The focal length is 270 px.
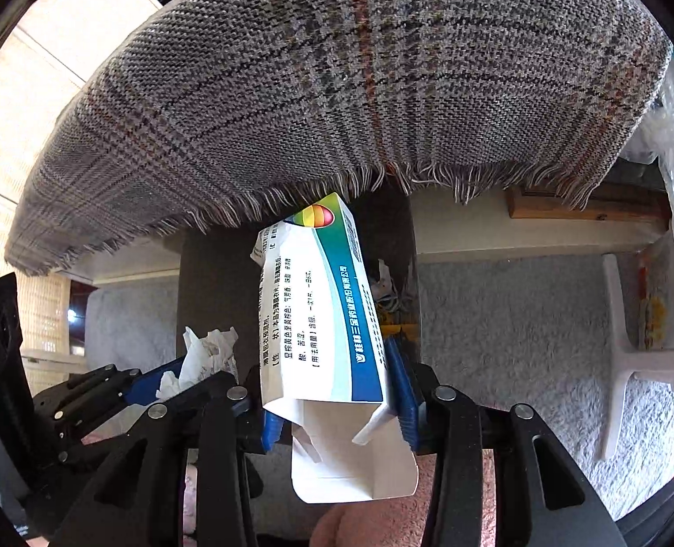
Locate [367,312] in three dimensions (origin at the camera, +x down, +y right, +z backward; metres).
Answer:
(0.015, 0.012, -0.102)

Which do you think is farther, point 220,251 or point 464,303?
point 464,303

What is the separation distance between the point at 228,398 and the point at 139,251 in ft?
1.819

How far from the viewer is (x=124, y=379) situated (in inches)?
4.80

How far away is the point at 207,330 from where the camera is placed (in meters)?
0.190

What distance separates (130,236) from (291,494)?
17.44 inches

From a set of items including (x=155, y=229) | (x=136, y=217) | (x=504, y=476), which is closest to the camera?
(x=504, y=476)

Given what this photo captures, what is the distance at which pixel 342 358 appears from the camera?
8.7cm

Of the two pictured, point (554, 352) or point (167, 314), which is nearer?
point (554, 352)

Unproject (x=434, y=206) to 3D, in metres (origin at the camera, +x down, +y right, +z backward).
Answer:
(-0.093, 0.135, -0.352)

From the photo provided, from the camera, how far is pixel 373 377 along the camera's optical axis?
86 millimetres

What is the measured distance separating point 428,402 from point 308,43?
0.409ft

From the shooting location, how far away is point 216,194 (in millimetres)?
167

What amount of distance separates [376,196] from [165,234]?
0.198 metres

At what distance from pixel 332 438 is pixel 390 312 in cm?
8.7

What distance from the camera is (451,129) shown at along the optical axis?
10.8 centimetres

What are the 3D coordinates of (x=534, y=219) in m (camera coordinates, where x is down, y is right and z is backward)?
(-0.079, 0.282, -0.309)

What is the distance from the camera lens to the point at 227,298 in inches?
7.52

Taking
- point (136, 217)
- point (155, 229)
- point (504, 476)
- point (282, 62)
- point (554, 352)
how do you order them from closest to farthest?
point (504, 476), point (282, 62), point (136, 217), point (155, 229), point (554, 352)

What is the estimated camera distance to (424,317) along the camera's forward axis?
1.182 ft

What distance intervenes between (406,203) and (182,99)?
0.463 ft

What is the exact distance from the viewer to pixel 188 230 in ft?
0.714

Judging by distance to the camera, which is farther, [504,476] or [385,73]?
[385,73]
